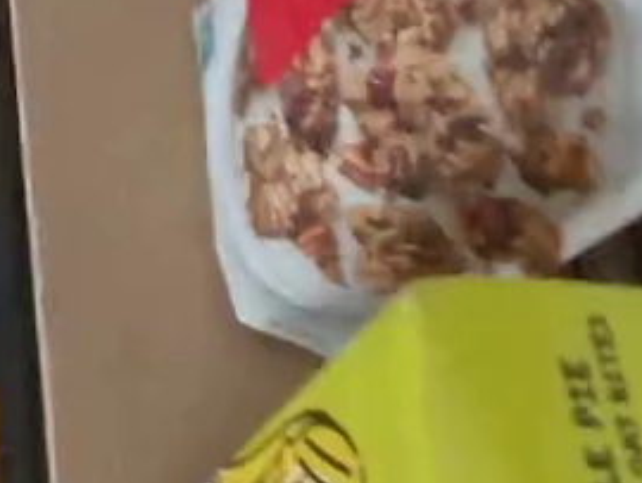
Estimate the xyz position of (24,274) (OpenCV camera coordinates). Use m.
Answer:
(-0.074, 0.008, 0.357)

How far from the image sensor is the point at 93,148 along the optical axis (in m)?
0.363

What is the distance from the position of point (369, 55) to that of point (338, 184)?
2.9 cm

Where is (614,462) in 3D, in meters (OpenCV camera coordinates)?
(0.036, 0.027, 0.183)

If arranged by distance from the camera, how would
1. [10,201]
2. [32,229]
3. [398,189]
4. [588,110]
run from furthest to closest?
[10,201] → [32,229] → [398,189] → [588,110]

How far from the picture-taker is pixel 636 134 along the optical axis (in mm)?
259

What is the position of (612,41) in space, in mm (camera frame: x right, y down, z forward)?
(51, -35, 254)

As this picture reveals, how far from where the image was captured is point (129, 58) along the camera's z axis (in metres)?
0.380

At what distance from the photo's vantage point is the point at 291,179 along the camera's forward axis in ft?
1.056

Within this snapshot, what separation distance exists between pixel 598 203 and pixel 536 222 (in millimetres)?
16

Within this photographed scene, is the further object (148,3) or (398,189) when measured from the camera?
(148,3)

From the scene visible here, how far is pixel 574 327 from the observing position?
0.191 meters

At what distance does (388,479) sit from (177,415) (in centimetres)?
15.5

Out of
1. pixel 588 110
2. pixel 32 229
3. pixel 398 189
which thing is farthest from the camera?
pixel 32 229

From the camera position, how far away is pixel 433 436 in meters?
0.180

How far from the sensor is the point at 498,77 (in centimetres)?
27.3

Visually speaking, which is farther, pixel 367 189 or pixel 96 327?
pixel 96 327

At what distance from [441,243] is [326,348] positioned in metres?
0.058

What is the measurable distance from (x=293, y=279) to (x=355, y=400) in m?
0.133

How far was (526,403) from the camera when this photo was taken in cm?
18.3

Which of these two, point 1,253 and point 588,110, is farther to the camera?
point 1,253

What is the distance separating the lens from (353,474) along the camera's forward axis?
197 mm
